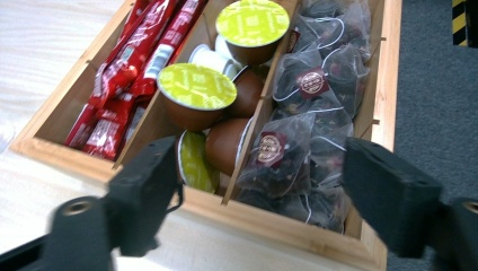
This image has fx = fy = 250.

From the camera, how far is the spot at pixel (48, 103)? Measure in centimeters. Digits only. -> 17.4
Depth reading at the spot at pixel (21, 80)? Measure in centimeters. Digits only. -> 29.3
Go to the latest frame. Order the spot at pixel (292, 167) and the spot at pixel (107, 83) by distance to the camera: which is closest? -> spot at pixel (292, 167)
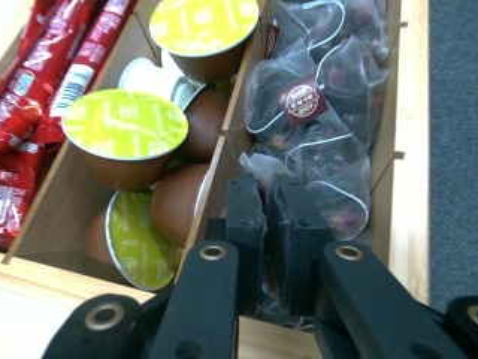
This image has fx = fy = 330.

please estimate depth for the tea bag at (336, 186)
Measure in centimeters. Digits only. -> 14.6
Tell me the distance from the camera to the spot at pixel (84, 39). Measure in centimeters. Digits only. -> 18.0
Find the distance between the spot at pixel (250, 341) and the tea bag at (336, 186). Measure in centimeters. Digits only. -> 7.8
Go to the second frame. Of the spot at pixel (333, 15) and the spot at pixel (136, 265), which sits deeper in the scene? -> spot at pixel (333, 15)
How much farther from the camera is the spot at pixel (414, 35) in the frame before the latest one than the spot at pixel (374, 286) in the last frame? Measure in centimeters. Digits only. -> 103.8
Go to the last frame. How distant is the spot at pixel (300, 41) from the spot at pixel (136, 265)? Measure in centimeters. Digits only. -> 13.9
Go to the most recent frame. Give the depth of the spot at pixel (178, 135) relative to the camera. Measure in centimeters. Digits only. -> 14.5
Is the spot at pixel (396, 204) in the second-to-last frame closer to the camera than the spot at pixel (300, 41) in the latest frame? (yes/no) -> yes
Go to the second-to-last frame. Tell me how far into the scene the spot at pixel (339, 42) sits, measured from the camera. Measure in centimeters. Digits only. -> 19.5
